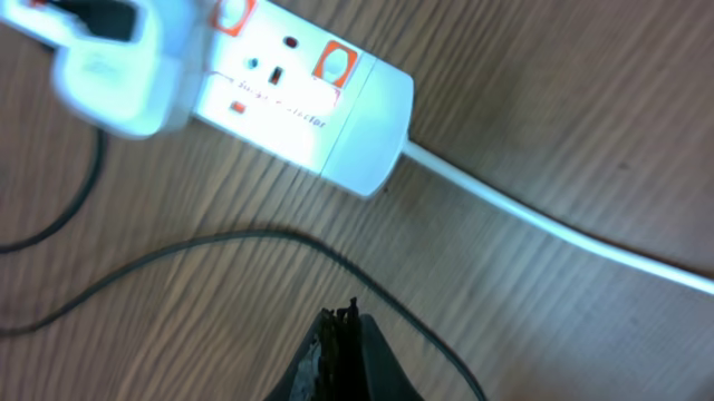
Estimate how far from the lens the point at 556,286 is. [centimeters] approximately 22.4 cm
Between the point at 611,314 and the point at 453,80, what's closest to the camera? the point at 453,80
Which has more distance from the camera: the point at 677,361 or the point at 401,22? the point at 677,361
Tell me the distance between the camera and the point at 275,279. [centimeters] approximately 23.0 cm
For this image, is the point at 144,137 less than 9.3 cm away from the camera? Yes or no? no
